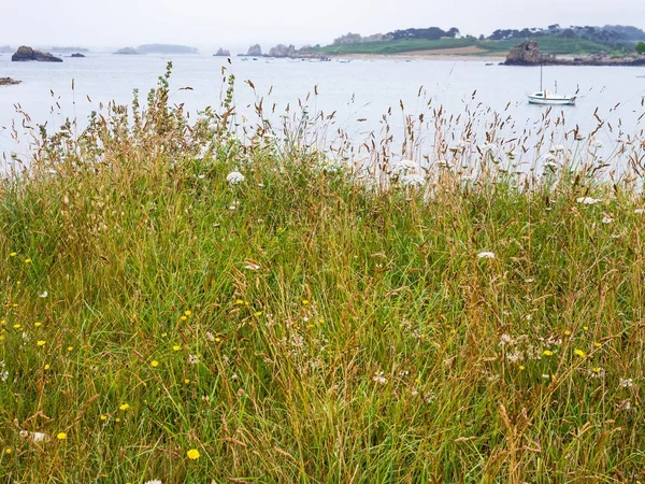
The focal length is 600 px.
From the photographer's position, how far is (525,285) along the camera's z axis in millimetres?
2949

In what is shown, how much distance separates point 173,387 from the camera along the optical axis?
2346 mm

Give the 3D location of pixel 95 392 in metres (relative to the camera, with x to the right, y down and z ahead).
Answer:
(-0.84, 0.55, 2.20)

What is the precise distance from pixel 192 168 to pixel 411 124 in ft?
5.70

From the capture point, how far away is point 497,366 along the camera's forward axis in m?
2.38

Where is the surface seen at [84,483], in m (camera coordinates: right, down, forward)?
(-0.74, 0.75, 1.85)

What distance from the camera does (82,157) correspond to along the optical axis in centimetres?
468

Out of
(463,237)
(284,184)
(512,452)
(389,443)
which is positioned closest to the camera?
(512,452)

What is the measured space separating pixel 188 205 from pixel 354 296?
168cm

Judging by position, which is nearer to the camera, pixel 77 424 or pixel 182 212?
pixel 77 424

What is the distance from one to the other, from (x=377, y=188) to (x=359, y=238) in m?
1.00

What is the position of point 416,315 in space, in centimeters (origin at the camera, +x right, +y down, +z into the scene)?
(41, 32, 263)

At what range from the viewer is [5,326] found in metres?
2.55

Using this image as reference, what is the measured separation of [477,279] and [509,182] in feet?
6.39

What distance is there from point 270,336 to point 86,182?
2.30 metres

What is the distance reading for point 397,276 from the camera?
3299 millimetres

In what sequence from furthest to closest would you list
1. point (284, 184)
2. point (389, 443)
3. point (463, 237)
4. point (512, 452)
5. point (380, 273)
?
point (284, 184) > point (463, 237) > point (380, 273) > point (389, 443) > point (512, 452)

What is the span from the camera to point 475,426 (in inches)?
80.1

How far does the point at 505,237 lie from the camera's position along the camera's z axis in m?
3.42

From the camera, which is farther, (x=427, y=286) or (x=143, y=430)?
(x=427, y=286)

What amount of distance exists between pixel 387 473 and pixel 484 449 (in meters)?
0.48

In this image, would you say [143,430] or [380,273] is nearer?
[143,430]

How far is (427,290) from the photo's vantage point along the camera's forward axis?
3121 millimetres
